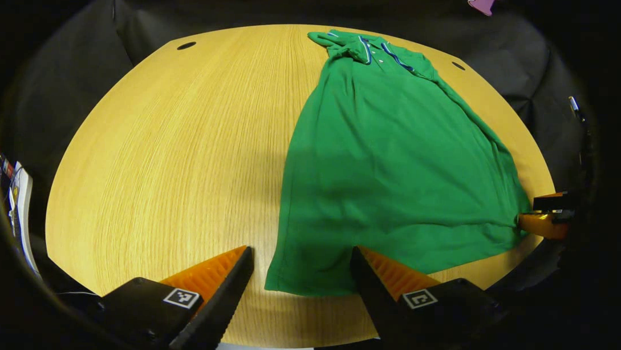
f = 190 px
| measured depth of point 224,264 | 0.09 m |
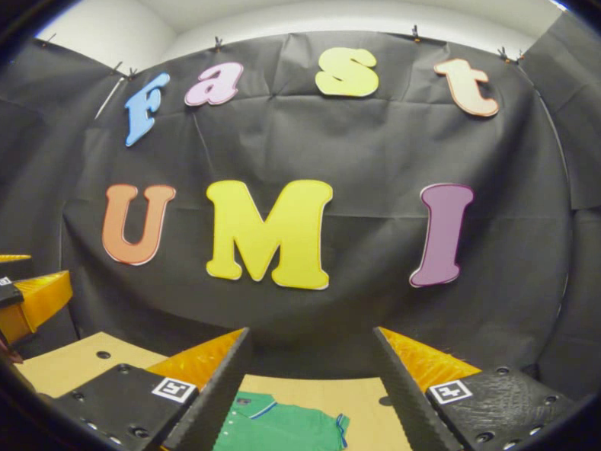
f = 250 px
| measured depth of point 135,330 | 0.66 m |
